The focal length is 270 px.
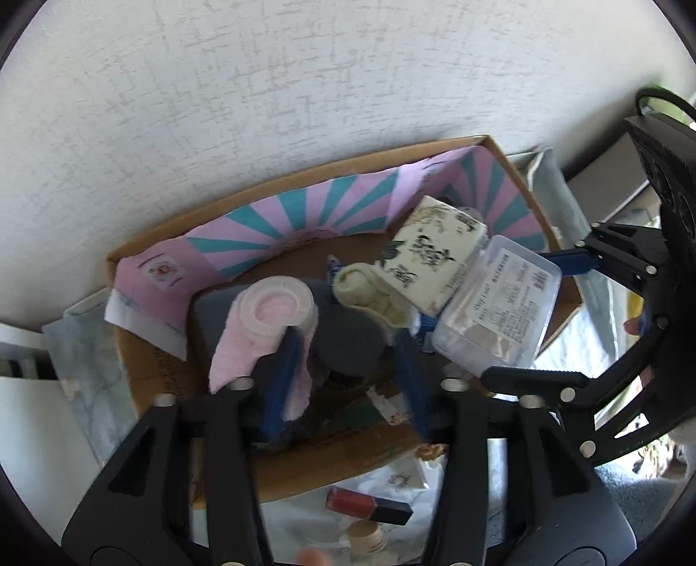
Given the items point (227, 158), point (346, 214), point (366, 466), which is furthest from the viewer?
point (346, 214)

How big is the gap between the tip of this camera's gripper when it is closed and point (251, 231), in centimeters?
10.9

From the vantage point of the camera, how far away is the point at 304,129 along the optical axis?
14.5 centimetres

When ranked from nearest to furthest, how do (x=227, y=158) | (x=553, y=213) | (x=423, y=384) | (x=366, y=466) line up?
1. (x=423, y=384)
2. (x=366, y=466)
3. (x=227, y=158)
4. (x=553, y=213)

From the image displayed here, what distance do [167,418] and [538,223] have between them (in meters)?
0.250

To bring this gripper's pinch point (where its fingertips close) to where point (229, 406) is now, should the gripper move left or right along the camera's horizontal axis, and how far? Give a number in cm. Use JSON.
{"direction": "left", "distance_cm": 3.4}

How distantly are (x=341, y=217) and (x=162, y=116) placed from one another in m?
0.154

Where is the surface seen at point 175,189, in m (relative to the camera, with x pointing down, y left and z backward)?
(-0.053, 0.110, -0.138)

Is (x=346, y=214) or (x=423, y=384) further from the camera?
(x=346, y=214)

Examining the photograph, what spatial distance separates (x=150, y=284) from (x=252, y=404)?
159 millimetres

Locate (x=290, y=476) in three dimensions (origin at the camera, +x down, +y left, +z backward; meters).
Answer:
(0.120, 0.034, -0.122)

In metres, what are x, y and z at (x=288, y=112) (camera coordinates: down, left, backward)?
(-0.090, 0.033, -0.129)

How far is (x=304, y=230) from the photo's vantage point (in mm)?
213

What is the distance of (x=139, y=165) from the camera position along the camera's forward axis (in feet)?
0.350

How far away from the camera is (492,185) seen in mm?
202

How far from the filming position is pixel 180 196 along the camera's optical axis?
0.146m

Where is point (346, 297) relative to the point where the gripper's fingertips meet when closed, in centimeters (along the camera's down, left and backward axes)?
(-1.9, 0.1, -4.4)

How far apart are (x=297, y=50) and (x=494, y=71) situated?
14.9 centimetres

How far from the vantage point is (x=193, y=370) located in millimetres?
194

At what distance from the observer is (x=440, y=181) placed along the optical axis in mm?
229

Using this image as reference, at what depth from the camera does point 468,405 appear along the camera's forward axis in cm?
6.5

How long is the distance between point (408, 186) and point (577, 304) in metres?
0.171

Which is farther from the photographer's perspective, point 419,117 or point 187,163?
point 419,117

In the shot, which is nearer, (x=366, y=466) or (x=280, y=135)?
(x=366, y=466)

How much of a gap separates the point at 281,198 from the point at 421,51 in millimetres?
130

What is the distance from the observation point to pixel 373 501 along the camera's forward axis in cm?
18.3

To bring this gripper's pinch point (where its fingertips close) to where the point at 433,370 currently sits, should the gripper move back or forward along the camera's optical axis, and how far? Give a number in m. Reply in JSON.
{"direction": "back", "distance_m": 0.046}
